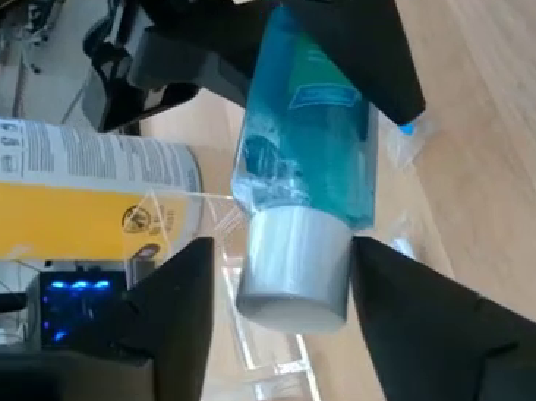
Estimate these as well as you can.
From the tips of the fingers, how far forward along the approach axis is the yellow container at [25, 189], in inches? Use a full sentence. Moving straight along its axis, the tool tip reaches the level of the yellow container at [25, 189] after 7.9 inches.
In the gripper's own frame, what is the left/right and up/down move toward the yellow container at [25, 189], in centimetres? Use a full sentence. The in-plane displacement from the gripper axis to the yellow container at [25, 189] amounts to 15.5 centimetres to the left and 6.7 centimetres down.
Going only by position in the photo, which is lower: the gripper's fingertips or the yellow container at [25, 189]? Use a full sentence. The gripper's fingertips are lower in the photo.
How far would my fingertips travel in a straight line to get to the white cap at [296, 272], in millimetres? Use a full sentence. From the fingertips, the distance to the white cap at [296, 272] comes to 15 millimetres.
